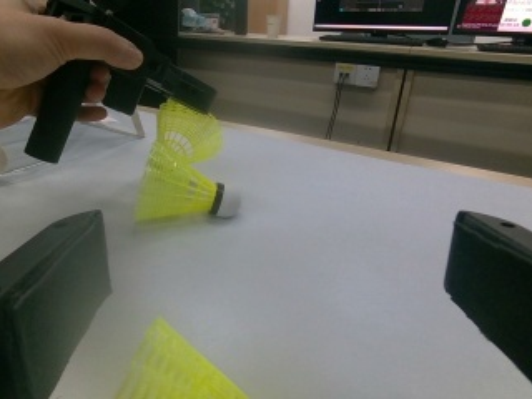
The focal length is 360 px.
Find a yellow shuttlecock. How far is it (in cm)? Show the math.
Position in the image: (188, 130)
Endpoints: (156, 120), (219, 146)
Span in the image = √((219 - 156)² + (146 - 120)²) = 68 px
True span ≈ 6.2 cm
Depth = focal length × true span / span in the image = 360 × 6.2 / 68 = 32.8 cm
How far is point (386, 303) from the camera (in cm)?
21.2
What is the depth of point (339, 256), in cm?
25.3
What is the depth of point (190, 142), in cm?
30.9
